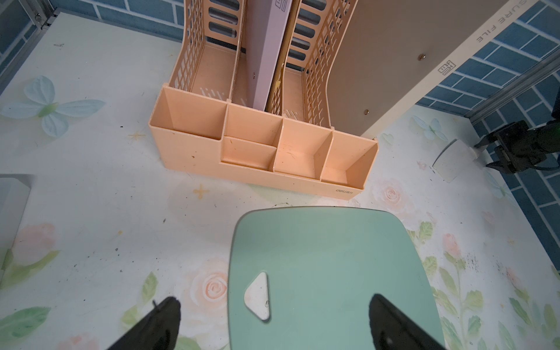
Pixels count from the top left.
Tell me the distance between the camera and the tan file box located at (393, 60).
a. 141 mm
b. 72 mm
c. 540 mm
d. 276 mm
d
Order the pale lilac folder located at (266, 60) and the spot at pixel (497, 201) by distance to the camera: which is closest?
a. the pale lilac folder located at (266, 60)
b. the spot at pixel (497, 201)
a
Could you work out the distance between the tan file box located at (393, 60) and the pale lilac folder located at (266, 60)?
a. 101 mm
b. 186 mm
b
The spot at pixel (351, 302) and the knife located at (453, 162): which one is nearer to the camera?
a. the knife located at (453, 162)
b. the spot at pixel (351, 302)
b
